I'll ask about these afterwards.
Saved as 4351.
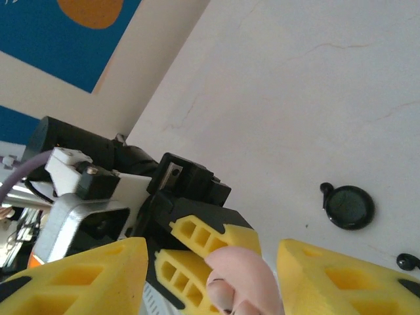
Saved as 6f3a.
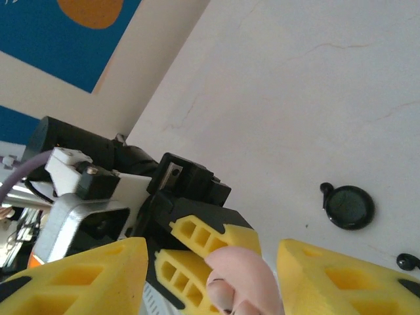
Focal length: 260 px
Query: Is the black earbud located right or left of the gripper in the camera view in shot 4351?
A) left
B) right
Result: B) right
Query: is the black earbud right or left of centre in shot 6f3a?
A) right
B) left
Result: A) right
